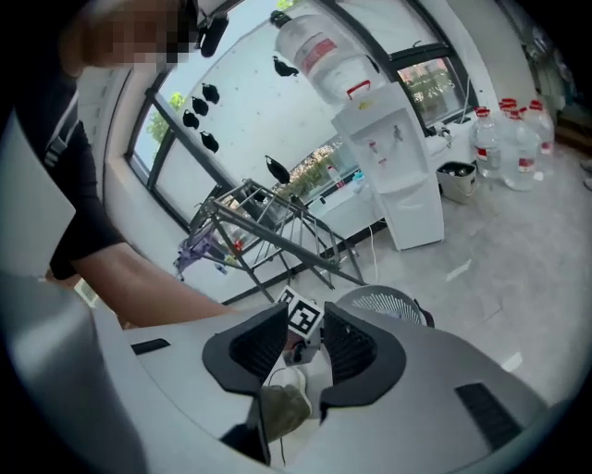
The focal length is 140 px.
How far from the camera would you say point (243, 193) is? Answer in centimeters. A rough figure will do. It's 124 centimeters away.
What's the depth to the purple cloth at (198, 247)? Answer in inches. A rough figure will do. Close to 27 inches.
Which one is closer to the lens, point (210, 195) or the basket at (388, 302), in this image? The basket at (388, 302), by the look of it.
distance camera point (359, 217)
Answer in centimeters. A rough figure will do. Close to 99 centimeters.
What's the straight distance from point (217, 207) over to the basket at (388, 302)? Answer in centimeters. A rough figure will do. It's about 75 centimeters.
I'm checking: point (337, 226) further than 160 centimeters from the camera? No.
